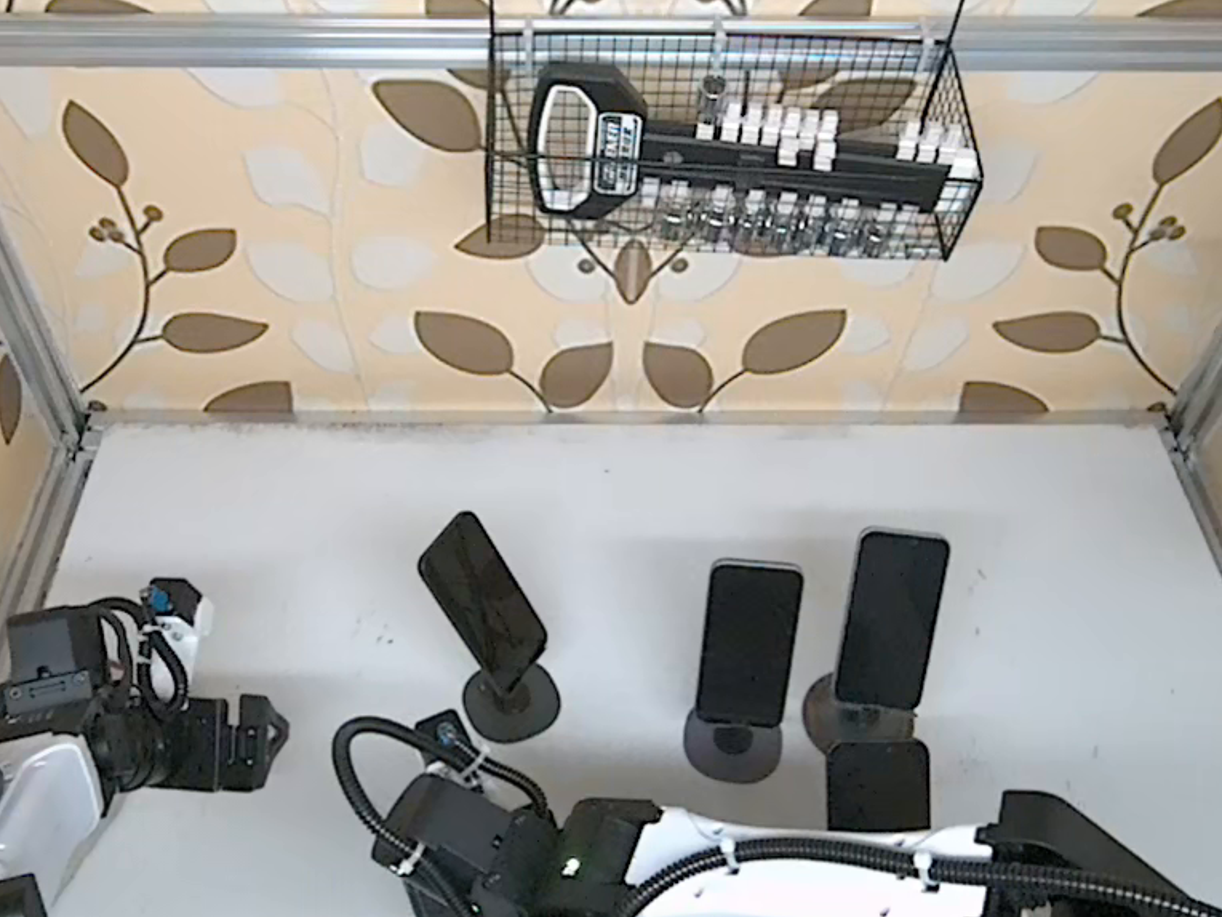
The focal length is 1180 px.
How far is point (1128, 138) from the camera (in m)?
1.024
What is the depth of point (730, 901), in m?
0.560
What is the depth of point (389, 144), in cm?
101.9
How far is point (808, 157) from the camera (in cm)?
83.6
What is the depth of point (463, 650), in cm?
92.8
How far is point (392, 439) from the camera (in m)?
1.218
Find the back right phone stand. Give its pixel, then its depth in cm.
(832, 720), 99.4 cm
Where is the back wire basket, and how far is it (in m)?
(779, 119), 0.825 m
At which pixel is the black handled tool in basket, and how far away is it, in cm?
(595, 149), 85.8 cm
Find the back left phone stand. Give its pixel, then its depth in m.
(515, 714), 1.017 m
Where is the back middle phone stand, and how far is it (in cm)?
(736, 751), 98.8 cm
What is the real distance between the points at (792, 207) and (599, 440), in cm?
39.3
